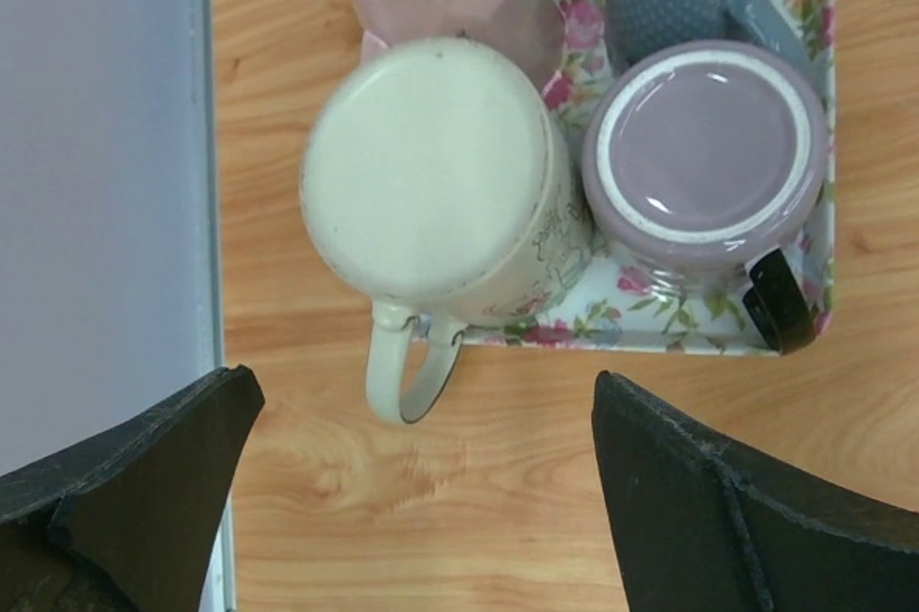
<question>Is the floral tray at pixel <613, 314> positioned on the right of my jaws?</question>
<answer>Yes</answer>
<question>Which direction should the gripper move sideways to give the handle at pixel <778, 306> a wide berth?</question>
<answer>Left</answer>
<question>The floral tray at pixel <613, 314> stays put; if you carried the mug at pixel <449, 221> there, would you move it right or left across the image?</question>
<answer>Right</answer>
<question>With respect to the picture, does the mug head down or up to reach the floral tray at pixel <613, 314>?</question>
<answer>Down</answer>
